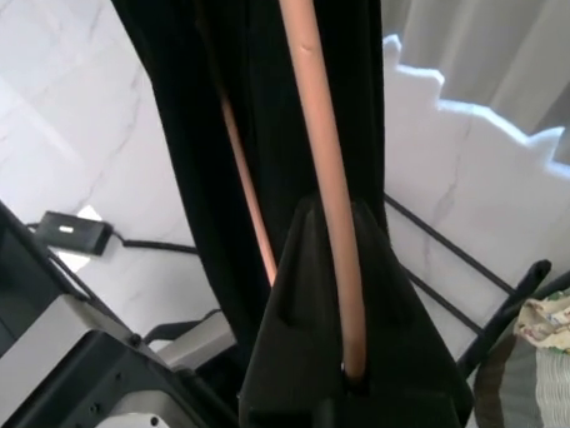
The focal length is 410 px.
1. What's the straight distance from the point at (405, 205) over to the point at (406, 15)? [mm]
approx. 581 millimeters
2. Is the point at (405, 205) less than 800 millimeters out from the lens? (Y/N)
N
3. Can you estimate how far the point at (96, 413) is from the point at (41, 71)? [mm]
approx. 1582 millimeters
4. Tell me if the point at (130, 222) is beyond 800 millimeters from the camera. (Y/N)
Y
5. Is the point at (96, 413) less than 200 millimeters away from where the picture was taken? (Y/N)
N
